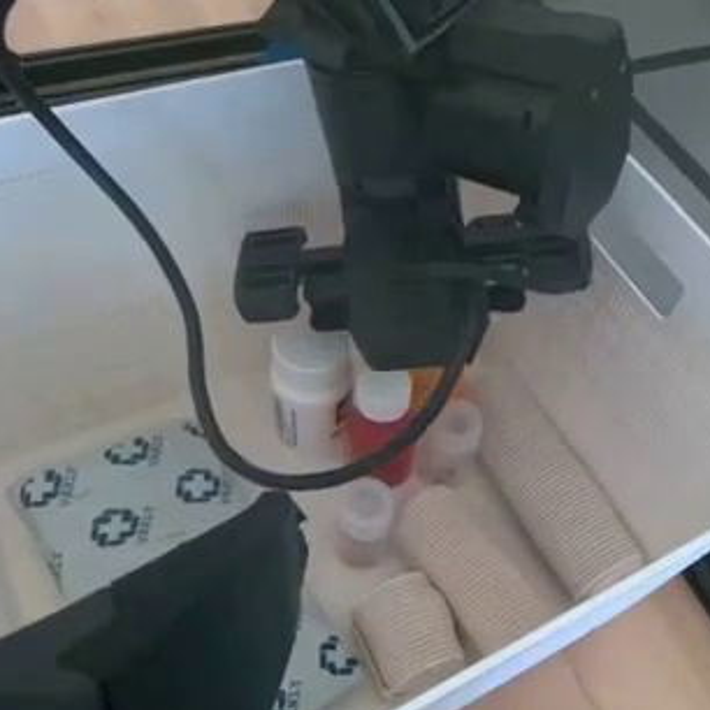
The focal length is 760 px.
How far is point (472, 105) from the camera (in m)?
0.273
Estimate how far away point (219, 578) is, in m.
0.079
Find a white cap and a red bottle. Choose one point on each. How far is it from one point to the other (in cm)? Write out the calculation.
White cap: pixel (367, 511), depth ≈ 42.2 cm
Red bottle: pixel (379, 416), depth ≈ 40.1 cm
Offset across the image ≈ 5.4 cm
Depth offset = 42.2 - 40.1 = 2.1 cm
Total distance = √(offset across the image² + depth offset²) = √(5.4² + 2.1²) = 5.8 cm
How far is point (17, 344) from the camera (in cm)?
37.3
